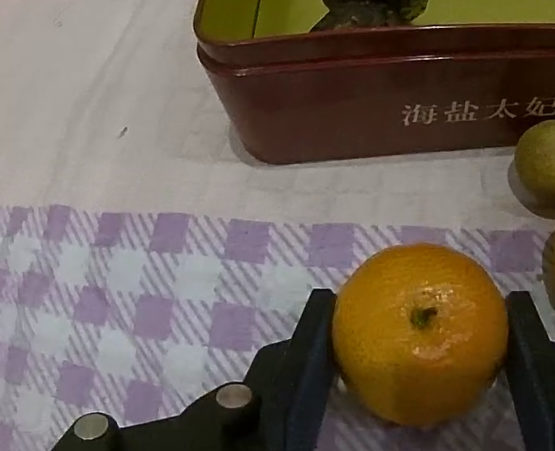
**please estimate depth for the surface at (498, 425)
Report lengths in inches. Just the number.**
4.3

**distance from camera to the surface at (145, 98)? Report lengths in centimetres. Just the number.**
18.5

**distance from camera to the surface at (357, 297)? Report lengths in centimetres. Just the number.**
10.4

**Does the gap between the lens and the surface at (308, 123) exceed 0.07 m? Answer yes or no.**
Yes

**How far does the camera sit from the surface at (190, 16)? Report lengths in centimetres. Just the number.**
20.0

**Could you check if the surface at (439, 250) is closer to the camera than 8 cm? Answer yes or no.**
No

